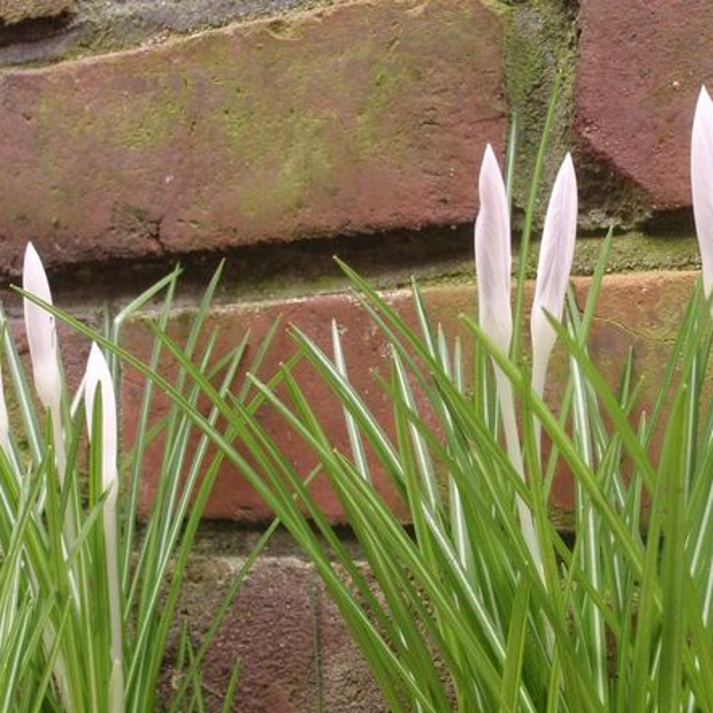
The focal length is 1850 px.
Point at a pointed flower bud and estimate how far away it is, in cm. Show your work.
Location: (554, 270)
Endpoints: (536, 391), (570, 155)
Apparent size = sqrt((570 - 536)**2 + (391 - 155)**2) = 238 px
Real size ~ 4.9 cm
Depth = focal length * real size / apparent size = 1850 * 4.9 / 238 = 38.1 cm
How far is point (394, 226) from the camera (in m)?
0.518
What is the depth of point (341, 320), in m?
0.522
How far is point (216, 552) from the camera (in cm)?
54.6
